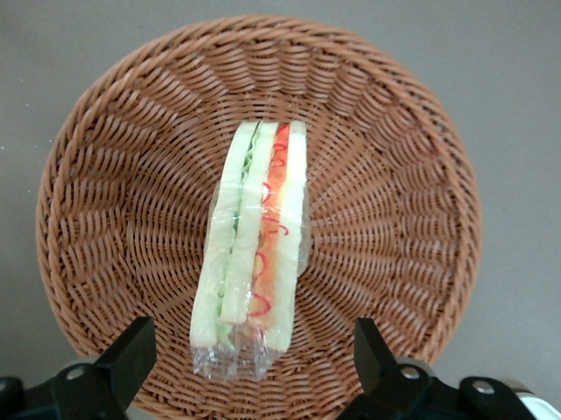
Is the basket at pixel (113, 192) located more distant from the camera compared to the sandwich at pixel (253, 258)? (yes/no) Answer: Yes
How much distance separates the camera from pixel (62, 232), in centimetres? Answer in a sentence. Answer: Along the camera's viewing axis, pixel (62, 232) is 22.3 centimetres out.
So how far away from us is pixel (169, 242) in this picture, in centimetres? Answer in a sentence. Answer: Pixel (169, 242) appears at a camera distance of 26.5 centimetres.
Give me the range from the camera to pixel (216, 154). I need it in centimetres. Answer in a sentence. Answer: Relative to the camera, pixel (216, 154) sits at a depth of 25.1 centimetres.
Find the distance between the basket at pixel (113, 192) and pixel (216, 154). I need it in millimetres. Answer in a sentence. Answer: A string stretched from the basket at pixel (113, 192) to pixel (216, 154) would measure 80 millimetres.
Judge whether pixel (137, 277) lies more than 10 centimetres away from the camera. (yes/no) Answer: Yes
